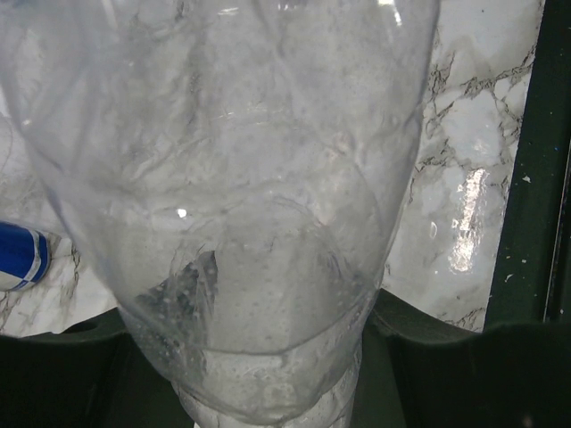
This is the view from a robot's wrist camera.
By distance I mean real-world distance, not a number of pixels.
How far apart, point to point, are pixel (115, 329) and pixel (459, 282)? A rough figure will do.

Around 212mm.

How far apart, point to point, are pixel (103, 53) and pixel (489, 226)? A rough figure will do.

Around 358mm.

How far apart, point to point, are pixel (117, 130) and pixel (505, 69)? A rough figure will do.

Around 315mm.

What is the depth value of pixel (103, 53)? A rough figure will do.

324mm.

